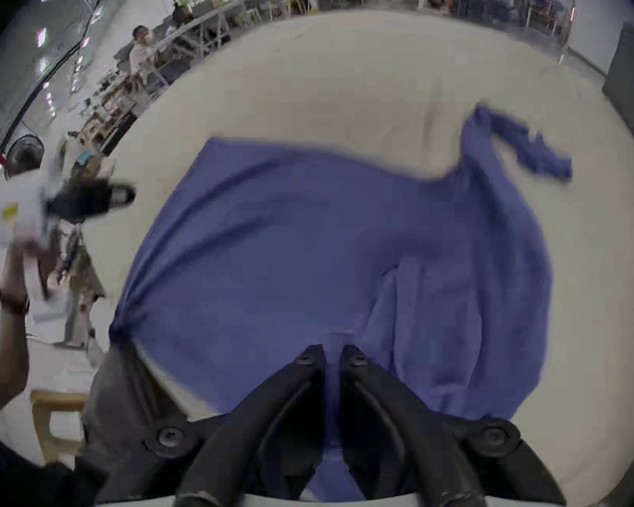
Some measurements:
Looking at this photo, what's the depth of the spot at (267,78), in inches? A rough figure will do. 16 inches.
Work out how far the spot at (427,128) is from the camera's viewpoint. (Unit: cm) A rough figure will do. 25 centimeters.
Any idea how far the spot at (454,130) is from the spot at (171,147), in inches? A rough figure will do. 23 inches.
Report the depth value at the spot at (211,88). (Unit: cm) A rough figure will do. 50 centimeters.
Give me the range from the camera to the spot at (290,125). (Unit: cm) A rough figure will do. 32 centimeters.
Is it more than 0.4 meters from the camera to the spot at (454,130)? No.
